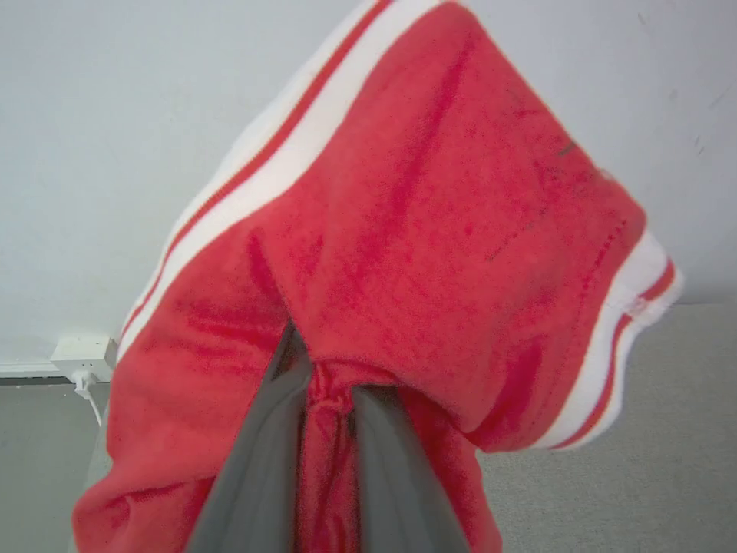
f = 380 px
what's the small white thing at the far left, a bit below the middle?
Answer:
It's a white box that looks like a power outlet, with a plug and cord in it.
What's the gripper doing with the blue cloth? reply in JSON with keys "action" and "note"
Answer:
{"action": "pinching it between the fingers", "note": "the cloth is red with white trim, not blue"}
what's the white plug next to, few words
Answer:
the pale wall, at its base
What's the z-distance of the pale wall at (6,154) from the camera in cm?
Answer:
39.3cm
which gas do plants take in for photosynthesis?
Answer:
carbon dioxide
